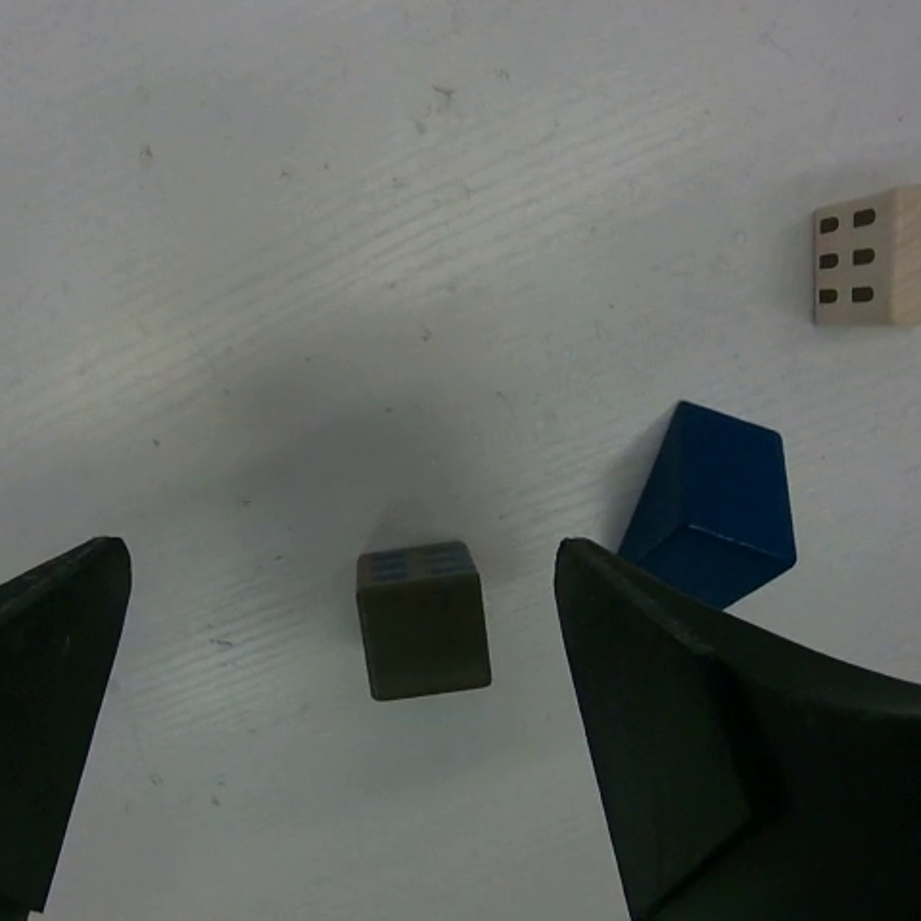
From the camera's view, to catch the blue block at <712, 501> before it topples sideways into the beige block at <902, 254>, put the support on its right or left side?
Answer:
Right
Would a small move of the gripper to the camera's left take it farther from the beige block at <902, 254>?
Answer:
Yes
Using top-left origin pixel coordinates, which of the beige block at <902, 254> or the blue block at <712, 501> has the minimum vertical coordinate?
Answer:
The beige block
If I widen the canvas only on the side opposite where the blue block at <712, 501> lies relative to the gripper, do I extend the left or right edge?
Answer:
Left
